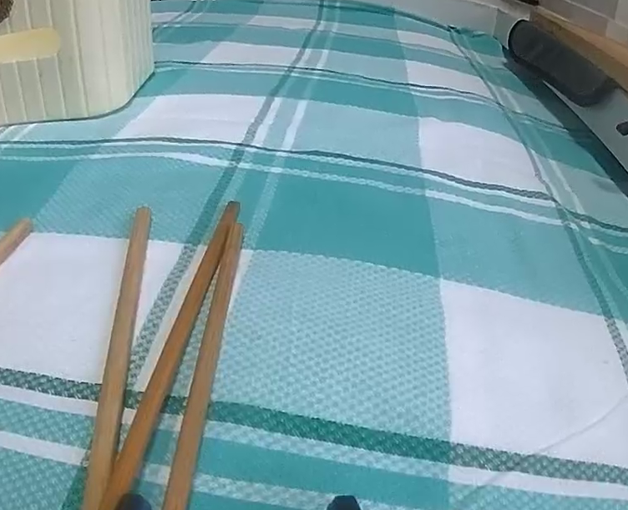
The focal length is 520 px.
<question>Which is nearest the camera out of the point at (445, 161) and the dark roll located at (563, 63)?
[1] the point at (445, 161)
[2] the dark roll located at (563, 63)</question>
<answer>[1]</answer>
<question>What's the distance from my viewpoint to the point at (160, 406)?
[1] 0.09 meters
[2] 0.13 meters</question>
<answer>[2]</answer>
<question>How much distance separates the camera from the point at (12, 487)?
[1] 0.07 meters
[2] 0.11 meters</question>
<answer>[2]</answer>
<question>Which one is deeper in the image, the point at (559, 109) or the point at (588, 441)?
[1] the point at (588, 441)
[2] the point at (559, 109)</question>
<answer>[2]</answer>
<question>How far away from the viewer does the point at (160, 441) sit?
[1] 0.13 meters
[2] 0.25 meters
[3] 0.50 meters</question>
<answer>[1]</answer>
